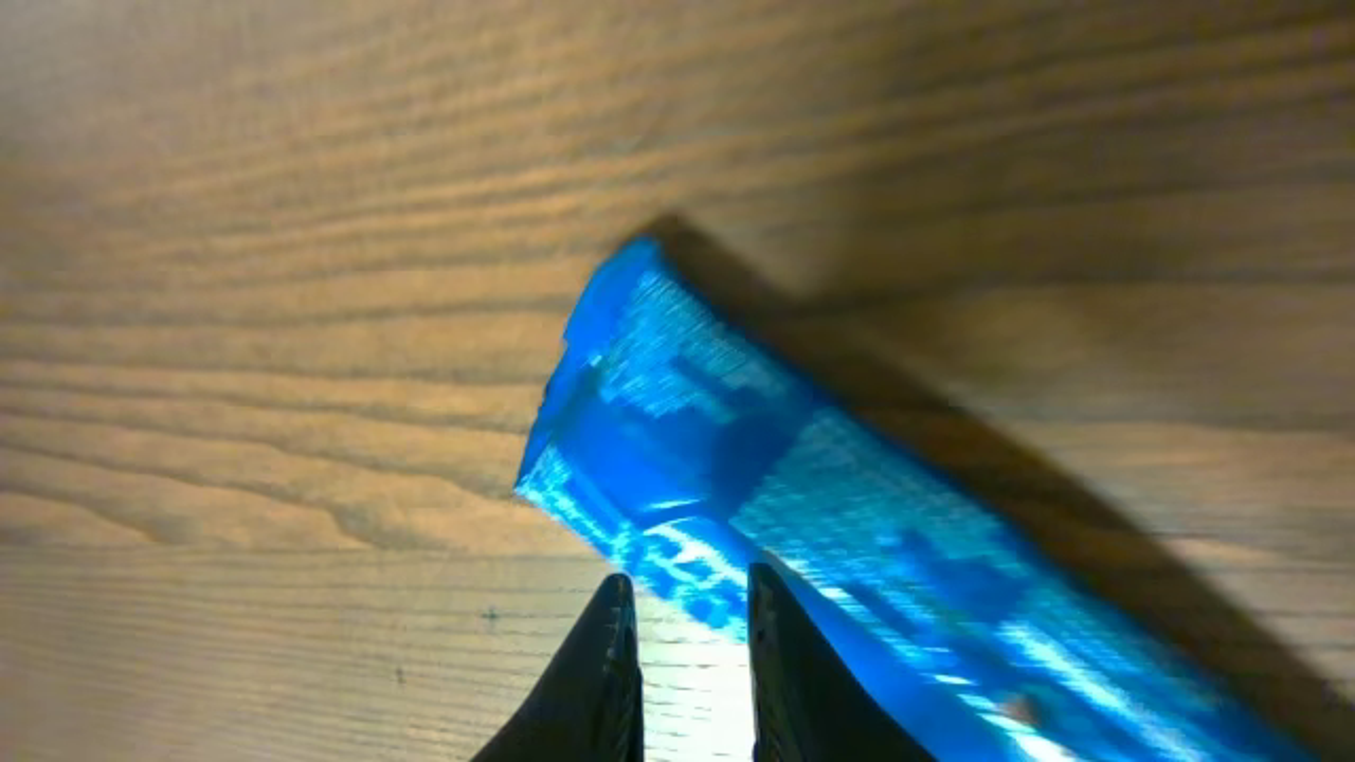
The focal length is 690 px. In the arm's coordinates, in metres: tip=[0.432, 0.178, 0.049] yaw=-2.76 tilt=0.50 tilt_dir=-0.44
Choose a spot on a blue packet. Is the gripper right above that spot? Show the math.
Blue packet: at (847, 506)
Where the gripper would land: (727, 565)
Error right in the picture ≈ 0.020 m
Error up in the picture ≈ 0.011 m
Picture right, in the arm's axes = (cos(yaw), sin(yaw)) = (cos(-2.76), sin(-2.76)) = (-0.928, -0.372)
Picture up, in the arm's axes = (-sin(yaw), cos(yaw)) = (0.372, -0.928)
Move = error right · picture right + error up · picture up = 0.020 · (-0.928, -0.372) + 0.011 · (0.372, -0.928) = (-0.014, -0.018) m
New position = tip + move = (0.432, 0.178) + (-0.014, -0.018) = (0.418, 0.160) m
Distance to move = √((-0.014)² + (-0.018)²) = 0.023 m
Lined up (within 0.02 m)? 0.023 ≥ 0.02, so no
